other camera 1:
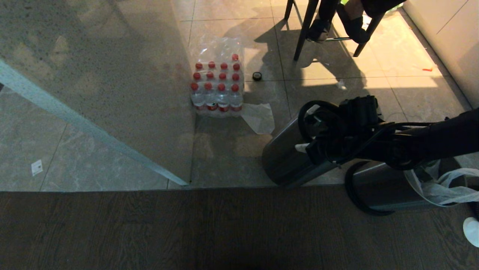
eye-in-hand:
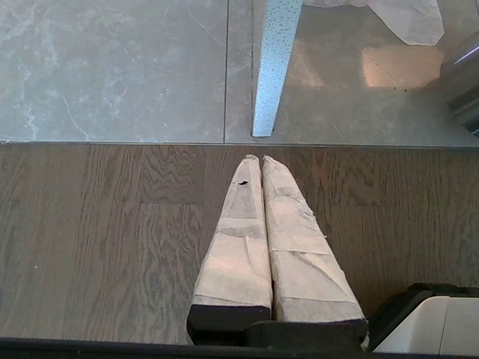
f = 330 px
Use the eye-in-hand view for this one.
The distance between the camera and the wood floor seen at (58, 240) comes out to 65.5 cm.
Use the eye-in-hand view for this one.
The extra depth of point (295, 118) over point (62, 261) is 9.7 cm.
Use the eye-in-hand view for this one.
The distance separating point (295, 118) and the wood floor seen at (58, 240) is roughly 57.0 cm.
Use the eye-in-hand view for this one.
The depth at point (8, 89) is 74.7 cm.
